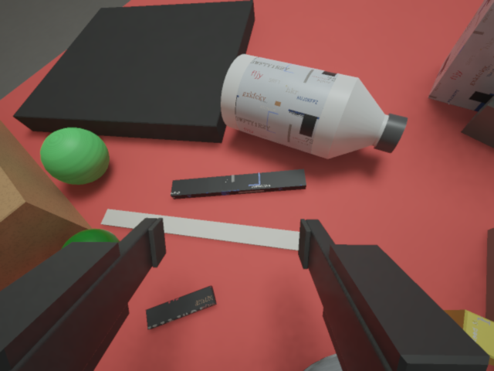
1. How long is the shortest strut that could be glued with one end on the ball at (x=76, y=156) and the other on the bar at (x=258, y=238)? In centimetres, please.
Approximately 3.3 cm.
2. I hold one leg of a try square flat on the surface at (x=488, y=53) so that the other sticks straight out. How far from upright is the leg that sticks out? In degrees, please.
Approximately 90 degrees.
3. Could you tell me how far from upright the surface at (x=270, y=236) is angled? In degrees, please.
Approximately 90 degrees.
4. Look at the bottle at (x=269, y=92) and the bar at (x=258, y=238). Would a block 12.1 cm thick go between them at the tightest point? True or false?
False.
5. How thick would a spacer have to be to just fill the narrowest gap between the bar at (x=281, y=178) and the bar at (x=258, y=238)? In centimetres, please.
Approximately 1.8 cm.
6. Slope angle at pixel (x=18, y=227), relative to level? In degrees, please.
Approximately 90 degrees.
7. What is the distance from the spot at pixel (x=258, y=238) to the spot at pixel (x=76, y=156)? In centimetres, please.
Approximately 17.8 cm.
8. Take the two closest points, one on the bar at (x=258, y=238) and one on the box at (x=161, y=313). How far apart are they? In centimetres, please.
Approximately 3.6 cm.
